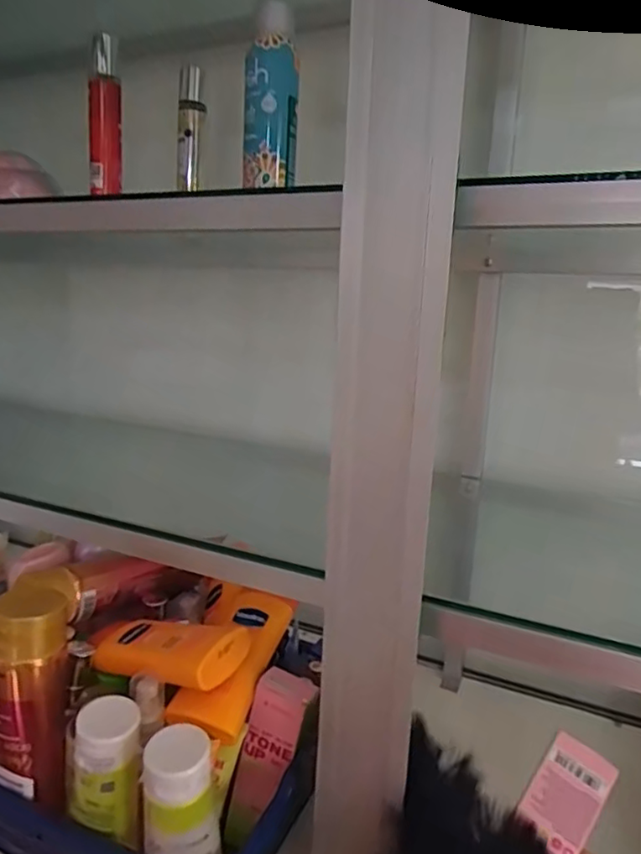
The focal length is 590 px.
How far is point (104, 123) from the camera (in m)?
0.53
